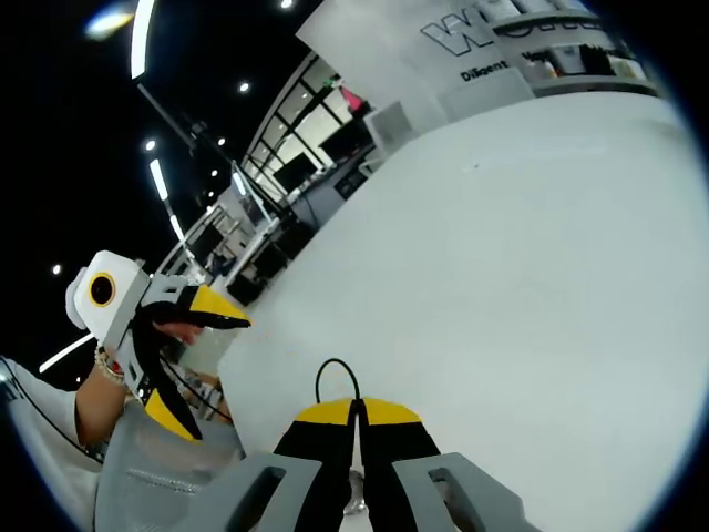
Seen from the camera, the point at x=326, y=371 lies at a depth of 25 centimetres.
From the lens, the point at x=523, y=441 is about 9 centimetres away.
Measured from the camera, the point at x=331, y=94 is 248 centimetres away.
